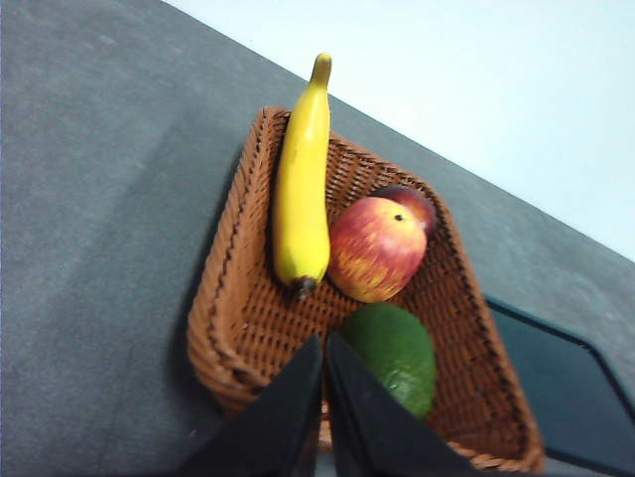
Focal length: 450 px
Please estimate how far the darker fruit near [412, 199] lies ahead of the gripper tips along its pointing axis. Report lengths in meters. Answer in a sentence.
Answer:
Counting only the direction the gripper points, the darker fruit near [412, 199] is ahead of the jaw tips by 0.248 meters.
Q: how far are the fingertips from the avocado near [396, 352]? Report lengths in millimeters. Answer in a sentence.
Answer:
The distance from the fingertips to the avocado near [396, 352] is 120 millimeters.
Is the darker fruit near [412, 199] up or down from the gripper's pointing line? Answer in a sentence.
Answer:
In the gripper frame, pointing straight at the darker fruit near [412, 199] requires the gripper to move down.
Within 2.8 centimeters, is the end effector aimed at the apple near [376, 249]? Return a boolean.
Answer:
false
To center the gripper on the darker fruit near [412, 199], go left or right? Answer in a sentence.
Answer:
In this image, the darker fruit near [412, 199] sits on the gripper's right.
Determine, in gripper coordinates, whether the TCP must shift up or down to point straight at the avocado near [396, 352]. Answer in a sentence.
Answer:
In the gripper frame, the vertical direction toward the avocado near [396, 352] is down.
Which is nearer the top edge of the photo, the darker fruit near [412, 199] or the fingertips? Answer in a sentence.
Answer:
The darker fruit near [412, 199] is closer to the top edge than the fingertips.
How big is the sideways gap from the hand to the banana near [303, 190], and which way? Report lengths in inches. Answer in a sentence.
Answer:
To line the gripper up with the banana near [303, 190], it needs to move 0.7 inches left.
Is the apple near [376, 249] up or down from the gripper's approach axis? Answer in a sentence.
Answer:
In the end effector's frame, the vertical direction toward the apple near [376, 249] is down.
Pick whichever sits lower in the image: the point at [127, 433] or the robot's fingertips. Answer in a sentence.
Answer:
The point at [127, 433] is lower in the image.
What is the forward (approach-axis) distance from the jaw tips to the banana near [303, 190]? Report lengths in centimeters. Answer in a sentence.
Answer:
Along the gripper's pointing direction, the banana near [303, 190] lies ahead of the fingertips by 20.9 centimeters.
